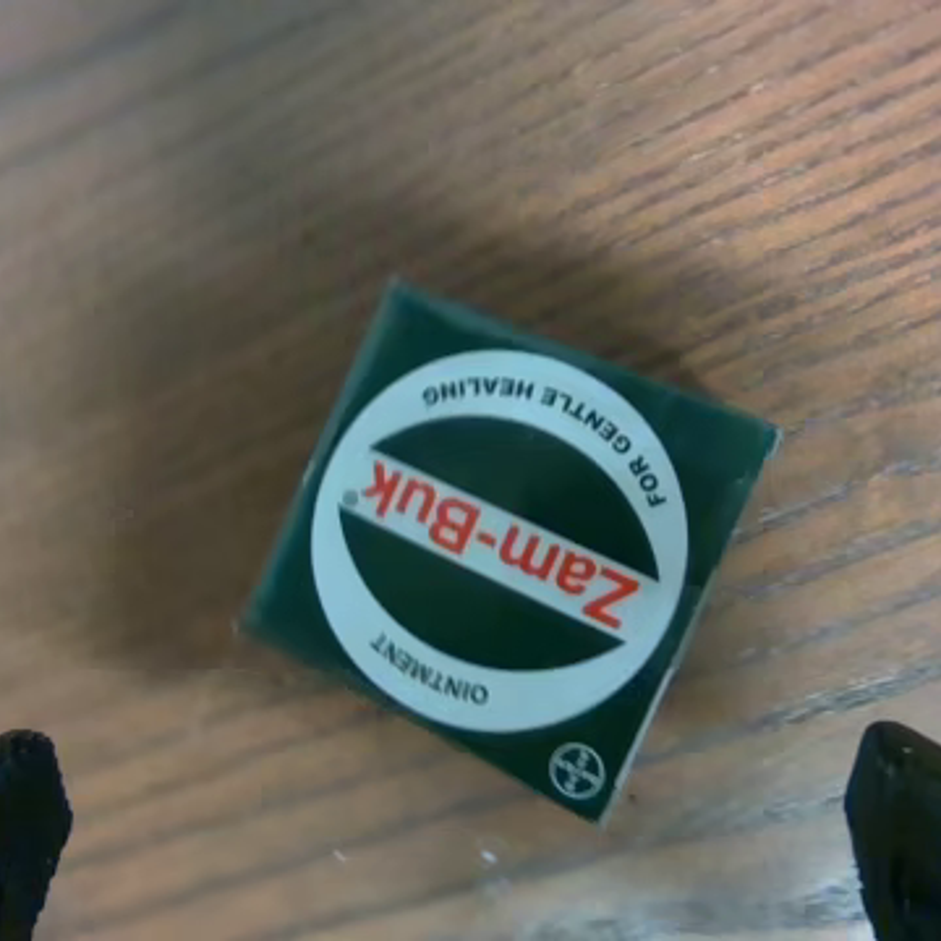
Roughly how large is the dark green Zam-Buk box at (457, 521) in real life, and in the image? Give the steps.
True size ≈ 6.1 cm
Endpoints: (315, 457), (691, 627)
Size in the image = √((691 - 315)² + (627 - 457)²) = 413 px
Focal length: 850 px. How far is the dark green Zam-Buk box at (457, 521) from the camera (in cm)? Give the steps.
Distance from the camera = focal length × true size / size in the image = 850 × 6.1 / 413 = 12.6 cm
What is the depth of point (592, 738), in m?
0.121
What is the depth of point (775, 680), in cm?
14.2
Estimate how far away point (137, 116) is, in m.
0.176
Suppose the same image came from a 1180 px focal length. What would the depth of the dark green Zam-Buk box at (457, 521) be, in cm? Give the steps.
Distance from the camera = focal length × true size / size in the image = 1180 × 6.1 / 413 = 17.4 cm
